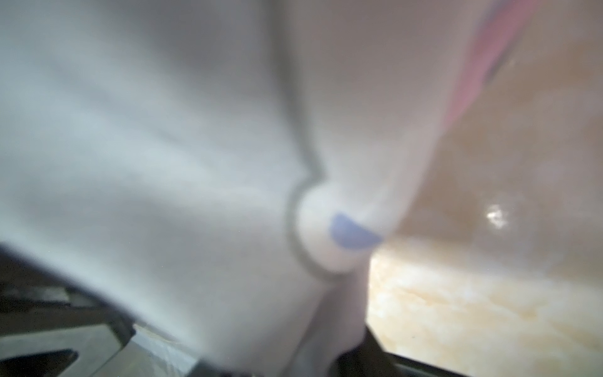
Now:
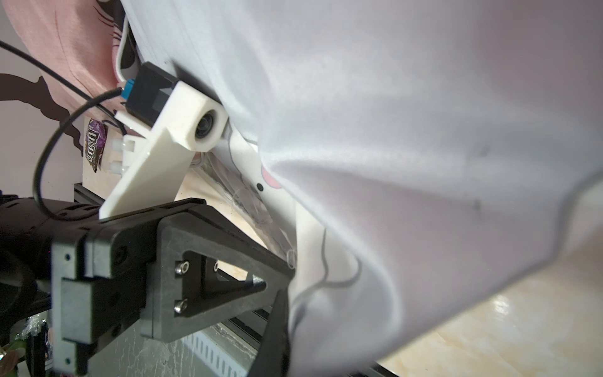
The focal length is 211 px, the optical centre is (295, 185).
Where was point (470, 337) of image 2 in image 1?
[451, 288]
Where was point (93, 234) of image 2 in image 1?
moved
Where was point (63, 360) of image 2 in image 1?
out of view
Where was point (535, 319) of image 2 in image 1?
[521, 244]
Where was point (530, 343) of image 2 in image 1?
[521, 275]
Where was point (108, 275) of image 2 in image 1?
out of view
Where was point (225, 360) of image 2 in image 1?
out of view
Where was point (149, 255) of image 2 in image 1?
out of view
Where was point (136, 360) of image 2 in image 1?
out of view
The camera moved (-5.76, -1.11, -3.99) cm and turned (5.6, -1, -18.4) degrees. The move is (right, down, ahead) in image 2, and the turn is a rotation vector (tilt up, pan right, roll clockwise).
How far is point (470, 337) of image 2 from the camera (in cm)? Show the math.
In image 1: (451, 288)
Lens distortion: small, but non-square pixels can throw off triangulation
Depth ≈ 14.7 cm
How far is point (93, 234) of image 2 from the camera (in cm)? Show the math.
In image 1: it moved, so can't triangulate
Depth ≈ 9.2 cm
